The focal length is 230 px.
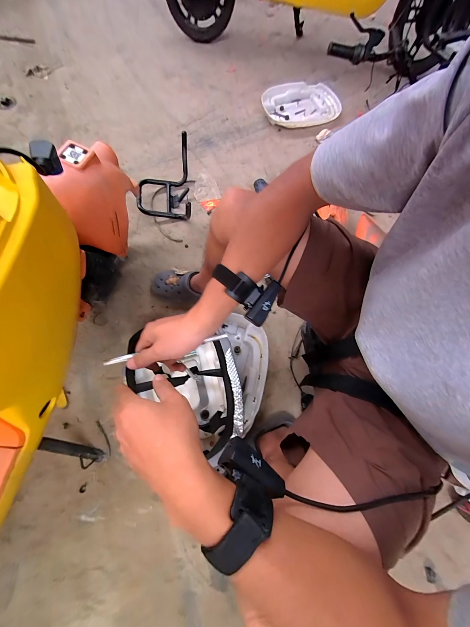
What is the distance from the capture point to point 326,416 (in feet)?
1.246

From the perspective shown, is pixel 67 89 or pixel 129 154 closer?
pixel 129 154

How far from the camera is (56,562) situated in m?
0.562

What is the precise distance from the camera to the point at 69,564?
1.838 ft

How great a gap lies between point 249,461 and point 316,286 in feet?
0.918

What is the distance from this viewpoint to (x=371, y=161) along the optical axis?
22.0cm

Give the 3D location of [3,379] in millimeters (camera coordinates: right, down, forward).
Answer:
(-334, 95, 330)

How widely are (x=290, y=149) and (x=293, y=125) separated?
0.130m

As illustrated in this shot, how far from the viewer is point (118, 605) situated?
0.535 m

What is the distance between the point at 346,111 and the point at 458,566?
180.3cm

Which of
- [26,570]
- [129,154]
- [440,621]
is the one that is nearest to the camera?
[440,621]

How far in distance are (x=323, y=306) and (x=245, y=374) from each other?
0.363m

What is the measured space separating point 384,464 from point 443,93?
370 mm

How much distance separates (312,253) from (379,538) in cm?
36.7

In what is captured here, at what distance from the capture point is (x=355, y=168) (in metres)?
0.232

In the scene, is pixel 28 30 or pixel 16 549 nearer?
pixel 16 549

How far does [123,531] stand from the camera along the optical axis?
1.912ft

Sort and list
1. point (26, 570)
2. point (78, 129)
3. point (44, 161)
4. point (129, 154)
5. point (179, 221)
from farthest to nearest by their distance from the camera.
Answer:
point (78, 129) > point (129, 154) > point (179, 221) > point (26, 570) > point (44, 161)

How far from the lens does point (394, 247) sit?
0.273m

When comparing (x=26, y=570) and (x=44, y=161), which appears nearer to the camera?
(x=44, y=161)

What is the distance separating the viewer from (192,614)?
1.743ft

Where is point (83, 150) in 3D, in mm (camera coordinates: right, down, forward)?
(-316, -340, 477)

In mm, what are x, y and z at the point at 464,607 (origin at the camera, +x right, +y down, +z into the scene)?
(155, 199, 155)
